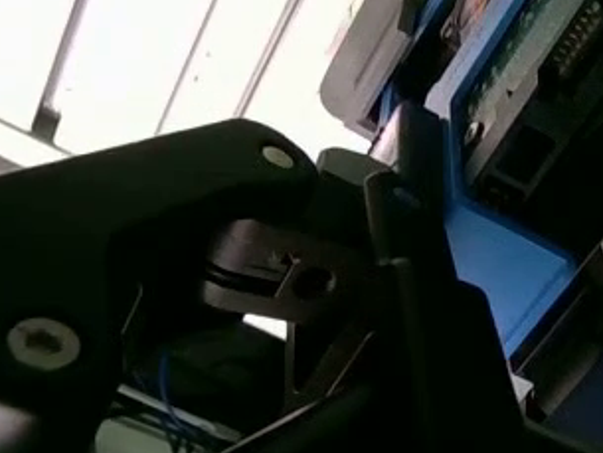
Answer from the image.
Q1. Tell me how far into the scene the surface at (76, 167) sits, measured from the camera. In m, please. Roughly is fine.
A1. 0.09 meters

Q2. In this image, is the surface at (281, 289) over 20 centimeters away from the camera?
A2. no

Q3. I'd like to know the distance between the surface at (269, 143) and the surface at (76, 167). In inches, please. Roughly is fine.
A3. 1 inch

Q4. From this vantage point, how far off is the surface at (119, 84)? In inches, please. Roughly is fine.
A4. 11 inches

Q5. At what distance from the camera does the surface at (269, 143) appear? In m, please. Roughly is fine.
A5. 0.11 meters

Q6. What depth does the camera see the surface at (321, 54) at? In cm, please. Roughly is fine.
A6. 26 centimeters

